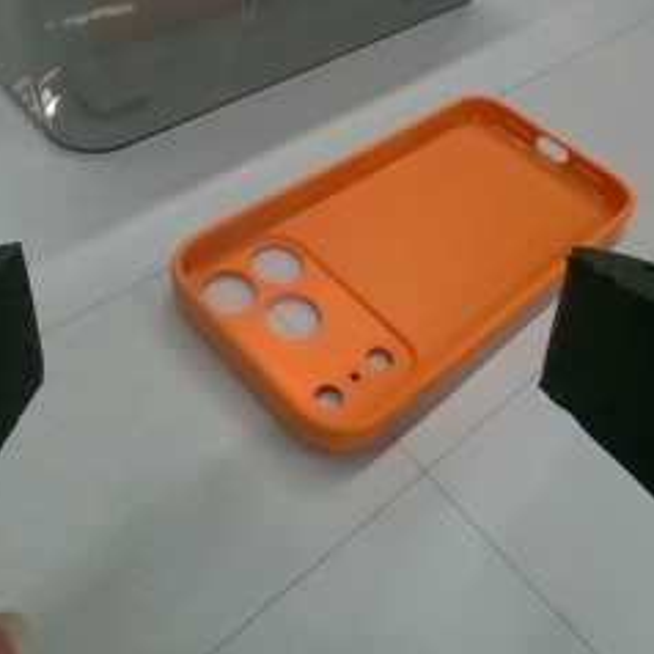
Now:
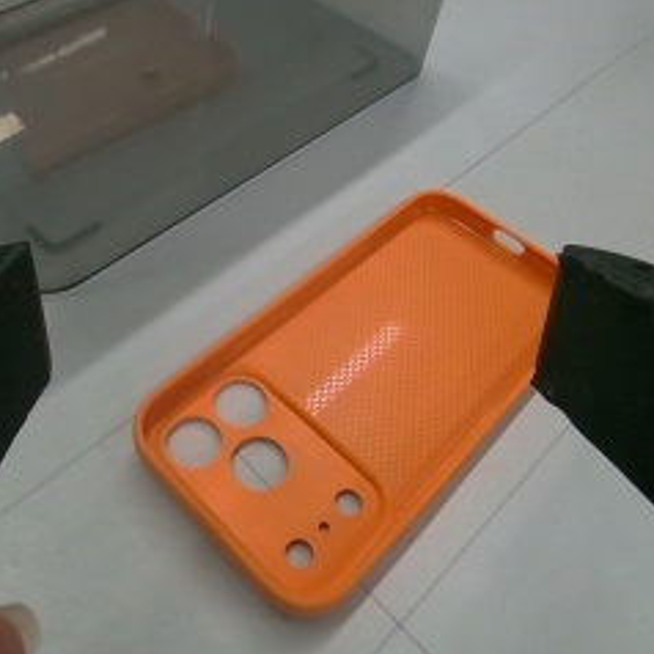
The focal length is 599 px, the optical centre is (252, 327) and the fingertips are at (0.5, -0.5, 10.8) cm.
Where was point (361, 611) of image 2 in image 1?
[387, 456]
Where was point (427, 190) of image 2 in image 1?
[474, 95]
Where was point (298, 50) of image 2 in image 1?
out of view
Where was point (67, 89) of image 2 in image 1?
out of view
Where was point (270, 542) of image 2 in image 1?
[302, 385]
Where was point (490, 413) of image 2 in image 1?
[524, 296]
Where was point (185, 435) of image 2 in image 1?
[221, 285]
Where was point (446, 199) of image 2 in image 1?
[493, 105]
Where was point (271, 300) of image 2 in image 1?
[311, 181]
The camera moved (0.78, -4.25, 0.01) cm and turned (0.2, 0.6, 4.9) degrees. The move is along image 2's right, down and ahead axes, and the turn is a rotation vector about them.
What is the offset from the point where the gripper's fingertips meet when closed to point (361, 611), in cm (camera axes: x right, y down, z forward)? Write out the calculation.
In image 1: (387, 456)
Lens distortion: small
Without the rotation = (387, 456) rotated by (-0.2, -0.6, -4.9) degrees = (391, 446)
Disparity in y = 446 - 611 = -165 px
Pixels from centre = 446 - 327 = 119 px
Depth = (focal length * move down - pixels from centre * move ahead) / disparity = (599 * (-4.25) - 119 * 0.01) / (-165) = (-2545.75 - 1.19) / (-165) = -2546.94 / (-165) = 15.4 cm
Right of the camera = (x - centre x) * depth / focal length = (361 - 252) * 15.4 / 599 = 2.8 cm
Down from the camera = (y - centre y) * depth / focal length = (611 - 327) * 15.4 / 599 = 7.3 cm
From the fingertips = (right, down, depth) - fingertips = (2.8, 7.3, 15.4) - (0.5, -0.5, 10.8) = (2.3, 7.8, 4.6) cm
If I closed now, would that point be between the fingertips? no
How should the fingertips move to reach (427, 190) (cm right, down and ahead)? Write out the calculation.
In image 1: (474, 95)
Lens distortion: small
Without the rotation = (474, 95) rotated by (-0.2, -0.6, -4.9) degrees = (446, 80)
Disparity in y = 80 - 190 = -110 px
Pixels from centre = 80 - 327 = -247 px
Depth = (focal length * move down - pixels from centre * move ahead) / disparity = (599 * (-4.25) - (-247) * 0.01) / (-110) = (-2545.75 - (-2.47)) / (-110) = -2543.28 / (-110) = 23.1 cm
Right of the camera = (x - centre x) * depth / focal length = (427 - 252) * 23.1 / 599 = 6.7 cm
Down from the camera = (y - centre y) * depth / focal length = (190 - 327) * 23.1 / 599 = -5.3 cm
From the fingertips = (right, down, depth) - fingertips = (6.7, -5.3, 23.1) - (0.5, -0.5, 10.8) = (6.2, -4.8, 12.3) cm
If I closed now, would that point be between the fingertips? no
